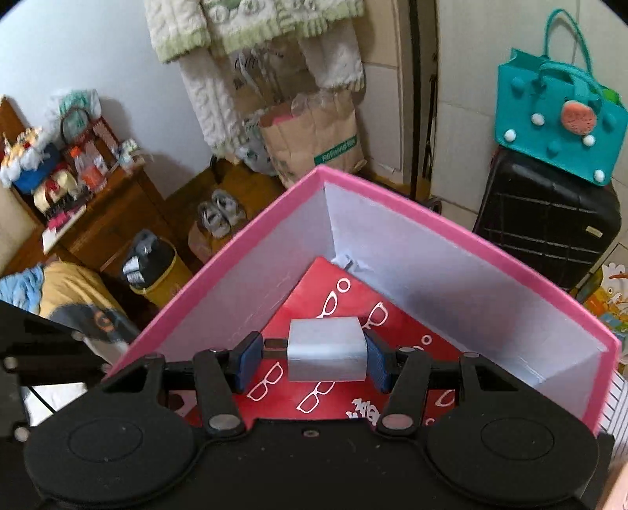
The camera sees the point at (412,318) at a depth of 7.9 inches.
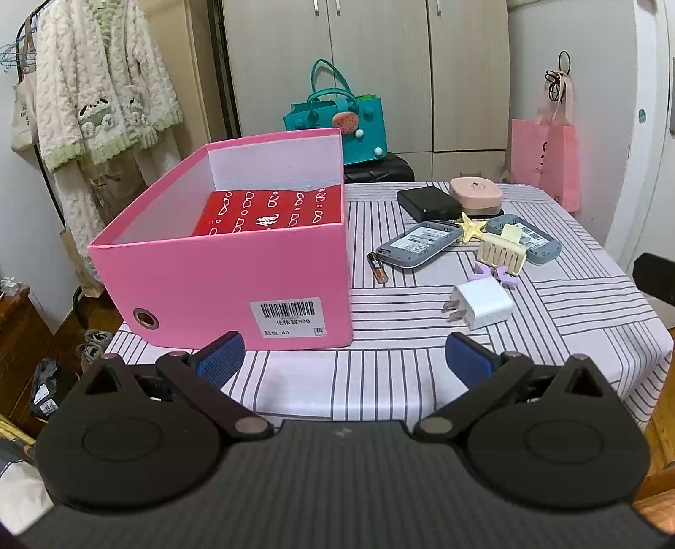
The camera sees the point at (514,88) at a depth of 39.5 inches.
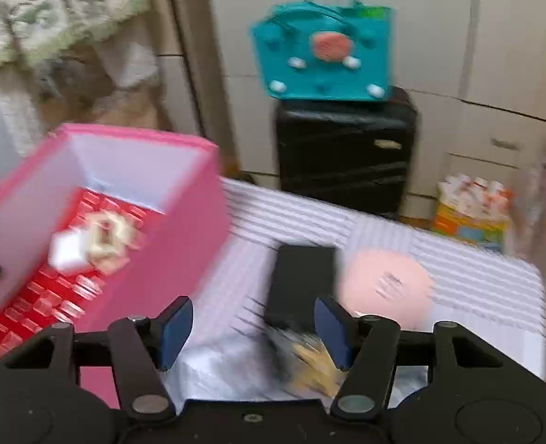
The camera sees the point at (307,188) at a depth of 36.1 inches.
